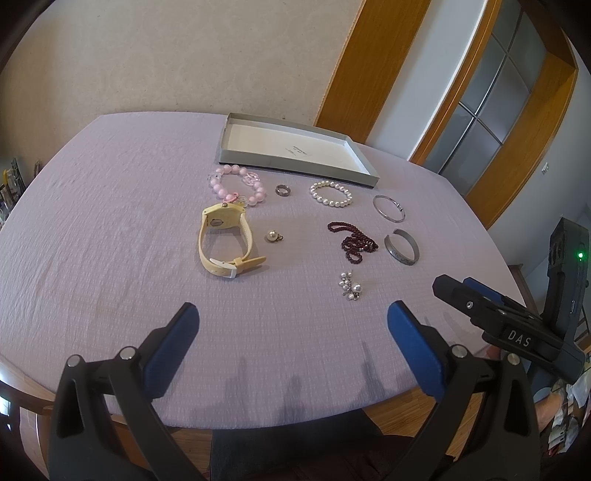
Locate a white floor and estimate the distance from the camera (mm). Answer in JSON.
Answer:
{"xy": [296, 150], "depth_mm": 436}

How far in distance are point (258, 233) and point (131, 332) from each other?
0.586 feet

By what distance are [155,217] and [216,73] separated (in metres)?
0.412

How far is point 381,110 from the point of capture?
52.9 centimetres

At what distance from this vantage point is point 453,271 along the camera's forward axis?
34.6cm

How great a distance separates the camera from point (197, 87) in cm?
42.5

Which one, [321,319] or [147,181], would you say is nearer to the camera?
[321,319]

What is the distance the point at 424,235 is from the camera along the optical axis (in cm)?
38.6

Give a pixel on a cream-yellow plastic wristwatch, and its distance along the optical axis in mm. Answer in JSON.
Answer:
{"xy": [225, 244], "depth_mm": 242}

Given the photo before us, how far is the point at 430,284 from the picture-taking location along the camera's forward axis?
30.2 cm

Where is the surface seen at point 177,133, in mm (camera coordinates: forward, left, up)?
(371, 235, 217)

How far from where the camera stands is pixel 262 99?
0.488 metres

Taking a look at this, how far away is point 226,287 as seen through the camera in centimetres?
21.1

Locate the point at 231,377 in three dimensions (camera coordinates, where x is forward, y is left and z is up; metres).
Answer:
(0.158, 0.053, -0.111)

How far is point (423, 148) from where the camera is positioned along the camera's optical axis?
636 millimetres

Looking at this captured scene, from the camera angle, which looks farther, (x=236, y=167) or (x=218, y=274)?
(x=236, y=167)

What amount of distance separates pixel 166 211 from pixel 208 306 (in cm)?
13.5

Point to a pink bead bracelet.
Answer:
(238,189)

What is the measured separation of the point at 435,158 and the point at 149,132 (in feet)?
4.312
